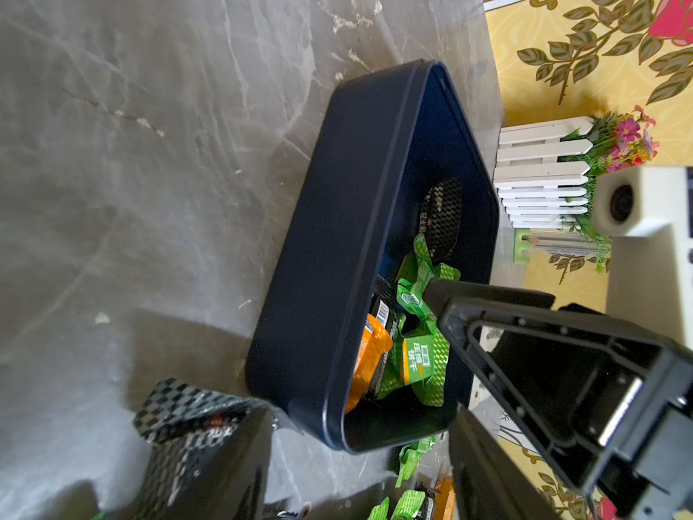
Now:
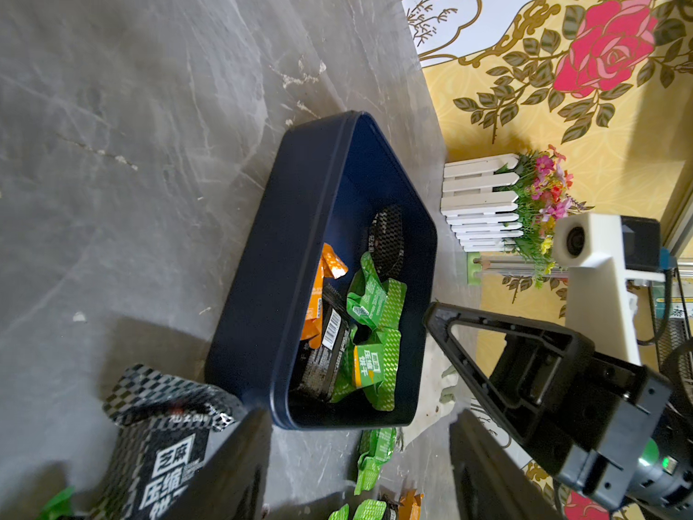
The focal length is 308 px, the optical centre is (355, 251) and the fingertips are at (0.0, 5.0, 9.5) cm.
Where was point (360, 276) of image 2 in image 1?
[410, 260]
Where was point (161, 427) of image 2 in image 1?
[199, 444]
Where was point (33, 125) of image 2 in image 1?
[30, 77]
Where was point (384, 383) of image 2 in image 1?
[433, 377]
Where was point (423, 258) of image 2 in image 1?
[480, 239]
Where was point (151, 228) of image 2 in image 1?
[181, 209]
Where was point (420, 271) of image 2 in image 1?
[477, 254]
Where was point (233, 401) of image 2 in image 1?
[277, 413]
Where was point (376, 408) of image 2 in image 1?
[424, 404]
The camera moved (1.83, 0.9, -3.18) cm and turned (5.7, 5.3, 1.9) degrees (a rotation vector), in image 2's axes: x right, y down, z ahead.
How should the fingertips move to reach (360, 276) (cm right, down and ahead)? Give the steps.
Same point in image 1: (410, 260)
Lens distortion: small
Without the rotation = (410, 260) rotated by (-5.7, -5.3, -1.9) degrees = (382, 289)
Disparity in x = 382 - 360 = 22 px
Pixels from centre = 382 - 355 = 27 px
Depth = (focal length × move right - pixels from centre × move ahead) / disparity = (308 × 1.83 - 27 × (-3.18)) / 22 = (563.64 - (-85.86)) / 22 = 649.5 / 22 = 29.5 cm
Right of the camera ≈ 0.5 cm
Down from the camera ≈ 2.2 cm
Offset = (right, down, depth) - fingertips = (0.5, 2.2, 29.5) - (0.0, 5.0, 9.5) = (0.5, -2.8, 20.0) cm
If I closed now, would that point be between the fingertips? no
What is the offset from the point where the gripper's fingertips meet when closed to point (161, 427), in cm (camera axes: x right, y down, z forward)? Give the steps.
Same point in image 1: (199, 444)
Lens distortion: small
Without the rotation = (199, 444) rotated by (-5.7, -5.3, -1.9) degrees = (156, 509)
Disparity in y = 509 - 427 = 82 px
Pixels from centre = 509 - 251 = 258 px
Depth = (focal length × move down - pixels from centre × move ahead) / disparity = (308 × 0.9 - 258 × (-3.18)) / 82 = (277.2 - (-820.44)) / 82 = 1097.64 / 82 = 13.4 cm
Right of the camera ≈ -8.4 cm
Down from the camera ≈ 7.2 cm
Offset = (right, down, depth) - fingertips = (-8.4, 7.2, 13.4) - (0.0, 5.0, 9.5) = (-8.4, 2.2, 3.9) cm
If I closed now, would that point be between the fingertips? no
